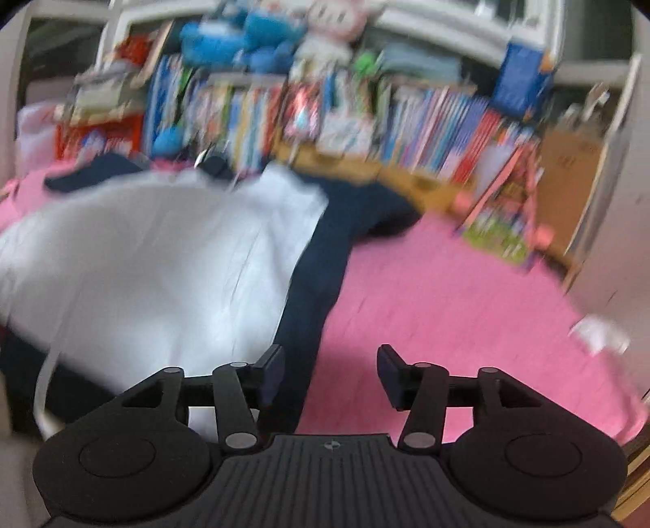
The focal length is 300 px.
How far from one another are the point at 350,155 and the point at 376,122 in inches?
3.95

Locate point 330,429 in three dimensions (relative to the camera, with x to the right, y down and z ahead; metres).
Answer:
(-0.001, 0.098, 0.184)

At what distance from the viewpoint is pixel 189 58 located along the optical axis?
1.772ft

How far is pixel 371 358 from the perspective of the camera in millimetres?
249

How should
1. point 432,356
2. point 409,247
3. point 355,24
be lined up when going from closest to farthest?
point 432,356 → point 409,247 → point 355,24

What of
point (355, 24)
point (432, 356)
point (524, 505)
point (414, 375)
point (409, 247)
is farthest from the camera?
point (355, 24)

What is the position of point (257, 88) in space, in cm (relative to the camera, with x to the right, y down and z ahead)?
(-17.8, -45.9, 60.9)

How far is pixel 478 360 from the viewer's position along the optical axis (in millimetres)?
270

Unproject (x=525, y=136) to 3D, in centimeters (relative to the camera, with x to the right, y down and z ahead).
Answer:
(45.6, -34.0, 55.2)

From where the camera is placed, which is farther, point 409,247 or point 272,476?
point 409,247

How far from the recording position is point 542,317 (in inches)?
14.54

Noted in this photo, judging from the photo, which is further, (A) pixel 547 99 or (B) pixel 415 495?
(A) pixel 547 99

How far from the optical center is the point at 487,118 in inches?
23.54

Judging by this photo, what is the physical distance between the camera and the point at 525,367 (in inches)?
10.62

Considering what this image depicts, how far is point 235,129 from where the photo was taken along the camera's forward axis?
0.667 meters

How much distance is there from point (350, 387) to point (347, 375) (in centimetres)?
1.2

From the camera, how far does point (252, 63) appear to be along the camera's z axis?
57.8 cm

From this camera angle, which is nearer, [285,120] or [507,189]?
[507,189]

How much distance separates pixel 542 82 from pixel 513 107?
0.120 metres

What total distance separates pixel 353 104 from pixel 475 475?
76.3cm

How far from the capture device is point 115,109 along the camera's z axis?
503mm

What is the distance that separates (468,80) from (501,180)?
1.314 ft

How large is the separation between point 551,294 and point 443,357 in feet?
1.145
